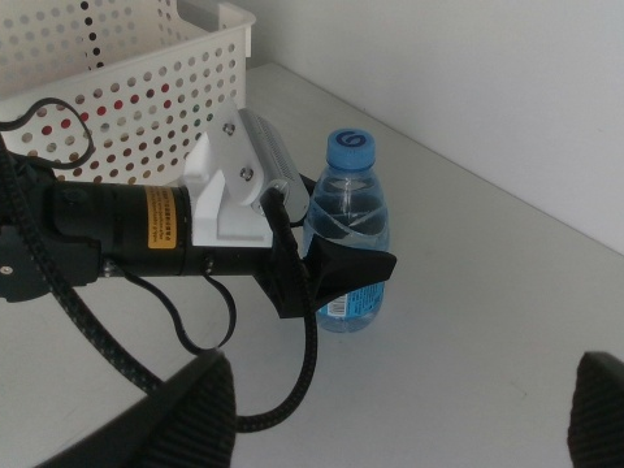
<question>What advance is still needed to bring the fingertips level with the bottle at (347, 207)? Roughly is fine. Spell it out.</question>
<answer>Twenty-eight centimetres</answer>
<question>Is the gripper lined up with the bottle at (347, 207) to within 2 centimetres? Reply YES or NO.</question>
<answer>NO</answer>
